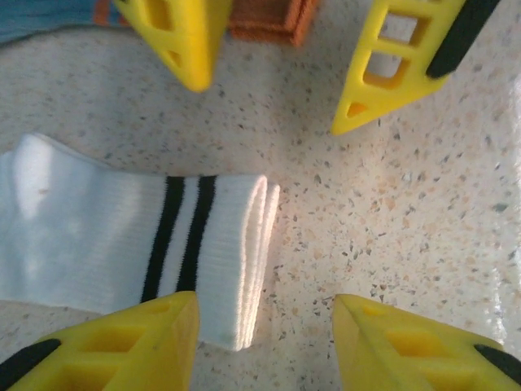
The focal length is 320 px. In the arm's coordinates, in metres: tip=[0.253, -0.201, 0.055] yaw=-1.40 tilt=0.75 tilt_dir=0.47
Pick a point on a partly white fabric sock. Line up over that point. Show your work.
Partly white fabric sock: pixel (100, 239)
Where the gripper would land: (293, 298)
Error right in the picture ≈ -0.104 m
Error up in the picture ≈ 0.027 m
Picture right, in the arm's axes = (cos(yaw), sin(yaw)) = (cos(-1.40), sin(-1.40)) = (0.170, -0.985)
Picture up, in the arm's axes = (-sin(yaw), cos(yaw)) = (0.985, 0.170)
Move = error right × picture right + error up × picture up = -0.104 × (0.170, -0.985) + 0.027 × (0.985, 0.170) = (0.009, 0.107) m
Target = tip + move = (0.253, -0.201) + (0.009, 0.107) = (0.262, -0.094) m
Distance to move = √(0.009² + 0.107²) = 0.107 m
Lined up already (within 0.02 m)? 0.107 ≥ 0.02, so no
